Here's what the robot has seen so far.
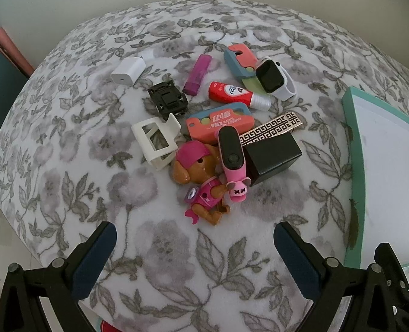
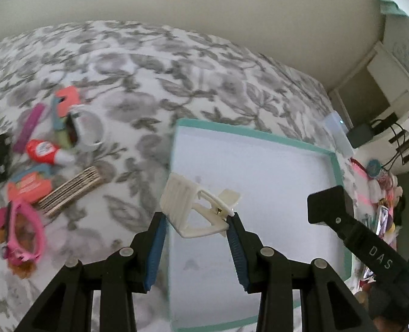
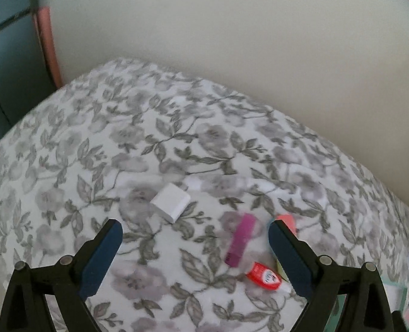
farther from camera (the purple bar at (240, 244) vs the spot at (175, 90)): spot at (175, 90)
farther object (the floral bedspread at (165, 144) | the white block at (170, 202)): floral bedspread
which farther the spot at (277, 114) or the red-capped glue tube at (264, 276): spot at (277, 114)
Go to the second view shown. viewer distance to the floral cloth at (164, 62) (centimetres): 26
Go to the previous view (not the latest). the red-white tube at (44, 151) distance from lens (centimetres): 15
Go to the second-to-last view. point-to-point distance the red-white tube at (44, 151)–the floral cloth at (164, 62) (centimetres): 22
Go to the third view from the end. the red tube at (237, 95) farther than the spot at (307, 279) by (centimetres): 13
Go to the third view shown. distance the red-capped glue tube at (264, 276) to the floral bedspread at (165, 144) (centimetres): 27
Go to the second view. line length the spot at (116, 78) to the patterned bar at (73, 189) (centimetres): 18
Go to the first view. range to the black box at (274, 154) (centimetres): 15
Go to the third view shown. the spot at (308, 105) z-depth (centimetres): 41
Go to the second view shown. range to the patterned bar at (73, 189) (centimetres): 15
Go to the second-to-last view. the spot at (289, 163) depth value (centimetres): 27
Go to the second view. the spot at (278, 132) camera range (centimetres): 29
